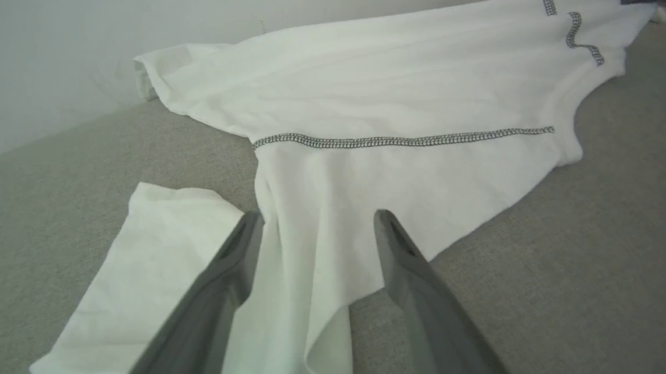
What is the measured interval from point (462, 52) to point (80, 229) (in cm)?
34.6

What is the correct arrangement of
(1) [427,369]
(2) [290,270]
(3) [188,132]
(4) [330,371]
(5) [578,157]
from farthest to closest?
(3) [188,132] > (5) [578,157] > (2) [290,270] > (4) [330,371] > (1) [427,369]

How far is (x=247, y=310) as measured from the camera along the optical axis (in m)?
0.151

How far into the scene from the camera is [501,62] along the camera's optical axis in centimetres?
25.7

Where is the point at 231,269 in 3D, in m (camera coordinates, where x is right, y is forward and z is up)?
(-0.028, 0.078, -0.022)

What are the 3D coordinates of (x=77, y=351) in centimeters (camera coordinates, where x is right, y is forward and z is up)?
(-13.6, 14.6, -8.8)

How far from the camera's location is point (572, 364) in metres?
0.134

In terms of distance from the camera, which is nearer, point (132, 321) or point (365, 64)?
point (132, 321)

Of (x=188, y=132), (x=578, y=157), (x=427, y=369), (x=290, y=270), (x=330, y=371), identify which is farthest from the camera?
(x=188, y=132)

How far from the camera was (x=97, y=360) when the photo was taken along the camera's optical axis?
141 mm

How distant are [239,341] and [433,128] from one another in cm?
18.9

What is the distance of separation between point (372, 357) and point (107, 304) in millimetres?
152

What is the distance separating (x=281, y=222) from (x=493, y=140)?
0.529 ft

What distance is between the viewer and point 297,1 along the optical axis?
1.419ft

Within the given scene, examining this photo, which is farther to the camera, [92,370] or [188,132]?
[188,132]

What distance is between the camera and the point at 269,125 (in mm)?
243

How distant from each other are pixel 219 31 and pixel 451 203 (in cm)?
41.8

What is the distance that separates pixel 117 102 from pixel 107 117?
139 mm

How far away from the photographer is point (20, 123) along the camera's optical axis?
0.389m

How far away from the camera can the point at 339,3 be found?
461mm

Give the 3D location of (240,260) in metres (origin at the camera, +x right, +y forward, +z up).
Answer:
(-0.026, 0.081, -0.021)

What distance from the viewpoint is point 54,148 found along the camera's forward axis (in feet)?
0.933
